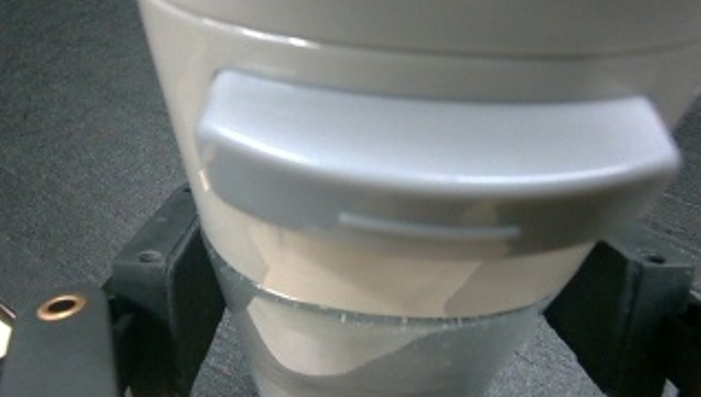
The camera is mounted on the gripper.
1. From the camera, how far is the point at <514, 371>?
The camera is 174 mm from the point at <514, 371>.
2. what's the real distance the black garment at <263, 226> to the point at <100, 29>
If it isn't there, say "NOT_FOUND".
NOT_FOUND
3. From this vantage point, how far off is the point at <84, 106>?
It's roughly 248 mm from the lens.
